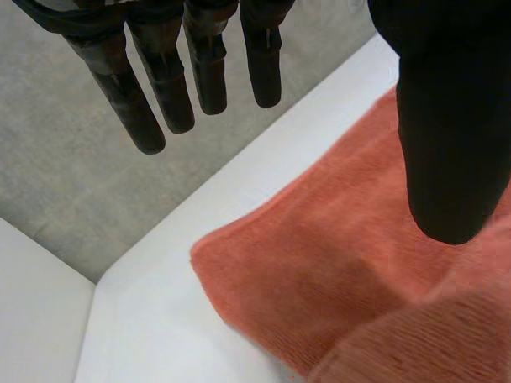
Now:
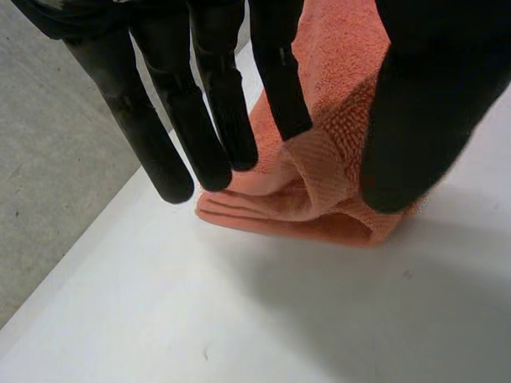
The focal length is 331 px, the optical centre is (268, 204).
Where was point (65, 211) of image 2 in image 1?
[228, 130]
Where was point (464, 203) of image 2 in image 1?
out of view
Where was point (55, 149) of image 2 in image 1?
[233, 73]
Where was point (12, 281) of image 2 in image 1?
[179, 181]
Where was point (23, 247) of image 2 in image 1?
[192, 154]
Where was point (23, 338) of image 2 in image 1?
[203, 224]
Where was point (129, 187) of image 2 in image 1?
[290, 120]
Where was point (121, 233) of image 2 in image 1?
[300, 156]
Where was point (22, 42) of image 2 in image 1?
out of view
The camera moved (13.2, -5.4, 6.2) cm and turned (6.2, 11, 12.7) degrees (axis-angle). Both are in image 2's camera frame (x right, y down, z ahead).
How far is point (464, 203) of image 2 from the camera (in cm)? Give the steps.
Same point in image 1: out of view, so can't triangulate
Depth by eye ≈ 18.8 cm
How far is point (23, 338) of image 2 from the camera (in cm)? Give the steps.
Same point in image 1: (203, 224)
Lens distortion: small
Without the rotation = (203, 224) rotated by (-6.2, -11, -12.7) degrees = (143, 285)
Shift in x = 143 − 23 = 120 px
Pixels from centre = 143 − 268 = -125 px
Depth = (focal length × move right − pixels from centre × move ahead) ÷ shift = (331 × 13.2 − (-125) × 6.2) ÷ 120 = (4369.2 − (-775)) ÷ 120 = 5144.2 ÷ 120 = 42.9 cm
